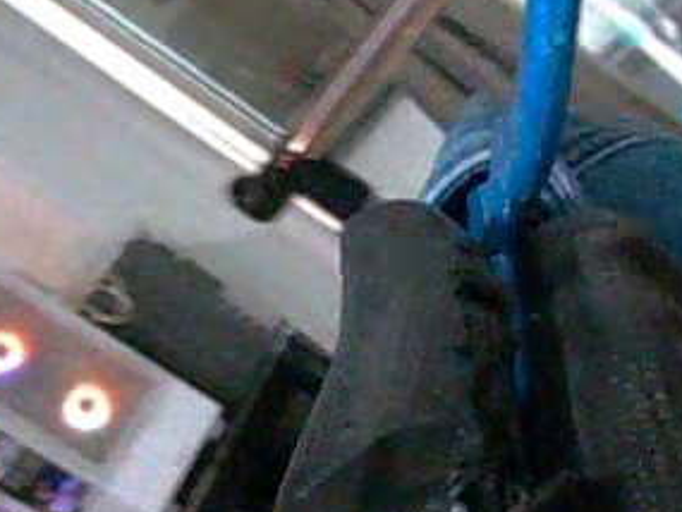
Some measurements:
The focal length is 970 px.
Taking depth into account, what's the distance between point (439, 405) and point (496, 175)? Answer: Approx. 1.5 in
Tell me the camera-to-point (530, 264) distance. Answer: Approx. 3.3 in
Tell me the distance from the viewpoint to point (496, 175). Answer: Approx. 3.8 in
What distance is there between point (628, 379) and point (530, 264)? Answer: Approx. 0.8 in
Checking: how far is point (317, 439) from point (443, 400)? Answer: Approx. 0.4 in
